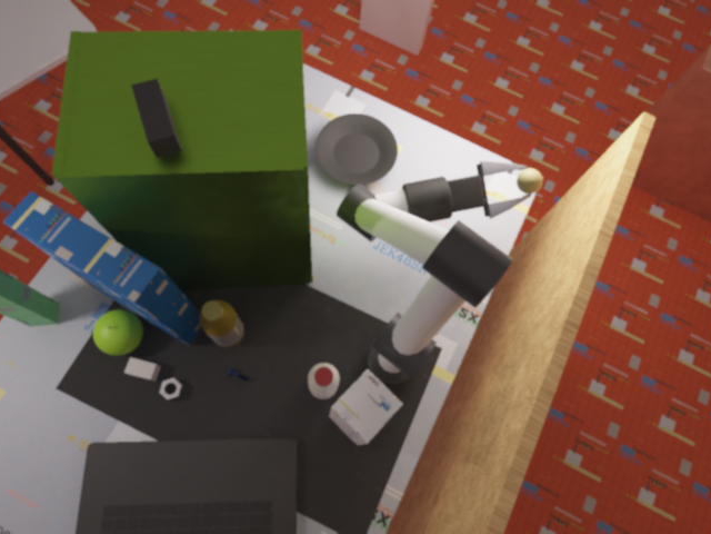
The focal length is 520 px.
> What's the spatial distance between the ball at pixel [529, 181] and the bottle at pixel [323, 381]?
469 millimetres
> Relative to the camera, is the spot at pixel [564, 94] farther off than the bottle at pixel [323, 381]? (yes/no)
yes
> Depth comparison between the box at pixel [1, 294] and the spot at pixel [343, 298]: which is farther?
the spot at pixel [343, 298]
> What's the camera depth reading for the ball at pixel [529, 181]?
863 millimetres
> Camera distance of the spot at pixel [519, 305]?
1029 millimetres
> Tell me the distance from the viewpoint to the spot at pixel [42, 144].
1934 millimetres
